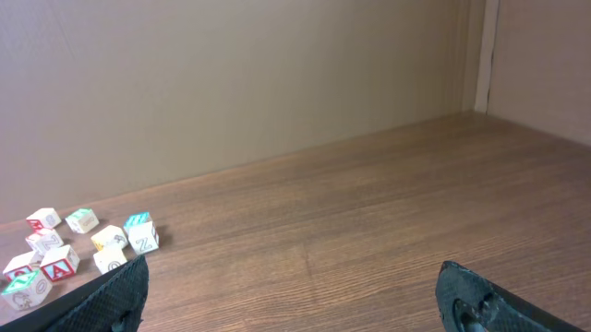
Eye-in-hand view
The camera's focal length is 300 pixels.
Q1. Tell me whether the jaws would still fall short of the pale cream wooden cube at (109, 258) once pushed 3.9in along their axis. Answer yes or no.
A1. Yes

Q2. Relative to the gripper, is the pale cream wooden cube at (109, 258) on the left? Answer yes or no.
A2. Yes

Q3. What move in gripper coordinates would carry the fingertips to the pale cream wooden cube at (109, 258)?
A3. Left by 9.3in, down by 7.7in and forward by 8.7in

